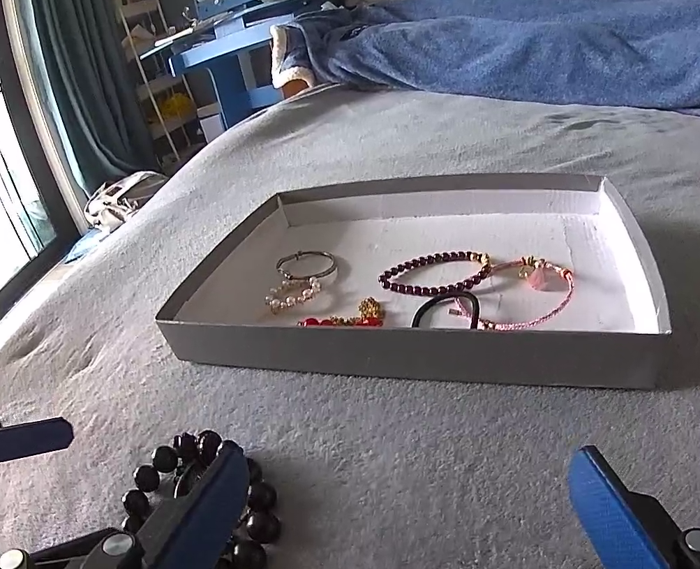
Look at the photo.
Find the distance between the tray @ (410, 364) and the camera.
20.6 cm.

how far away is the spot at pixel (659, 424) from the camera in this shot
15.1 cm.

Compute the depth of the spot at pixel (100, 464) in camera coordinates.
21.2 cm.

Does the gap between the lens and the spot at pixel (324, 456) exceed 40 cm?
Nope.

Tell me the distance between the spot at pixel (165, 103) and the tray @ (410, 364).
226.2 cm.

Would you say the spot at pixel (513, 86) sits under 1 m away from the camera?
Yep.

